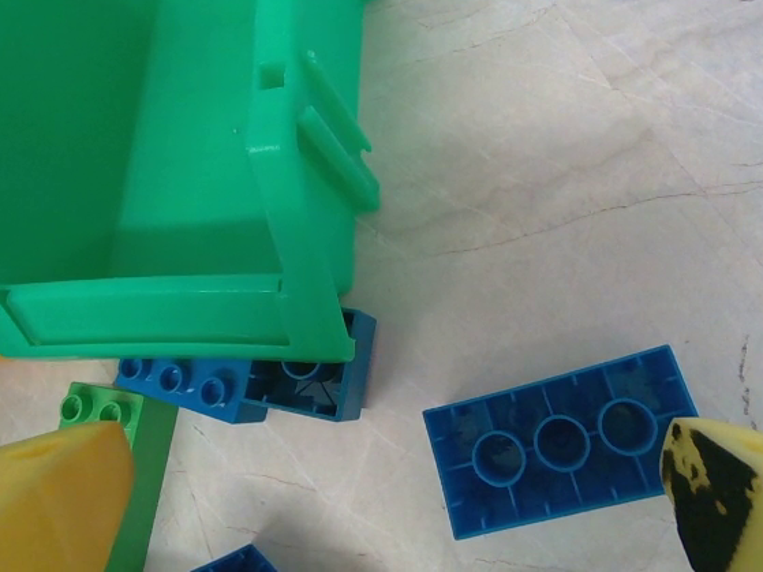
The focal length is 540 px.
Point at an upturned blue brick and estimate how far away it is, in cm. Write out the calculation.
Location: (557, 442)
Edge pixels: (440, 477), (695, 411)
Apparent size = sqrt((695 - 440)^2 + (477 - 411)^2) = 263 px
True size: about 6.3 cm
Distance = focal length * true size / apparent size = 540 * 6.3 / 263 = 12.9 cm
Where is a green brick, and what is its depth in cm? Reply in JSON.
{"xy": [107, 408], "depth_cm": 17.4}
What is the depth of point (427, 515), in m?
0.156
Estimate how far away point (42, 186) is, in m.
0.180
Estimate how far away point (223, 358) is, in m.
0.166
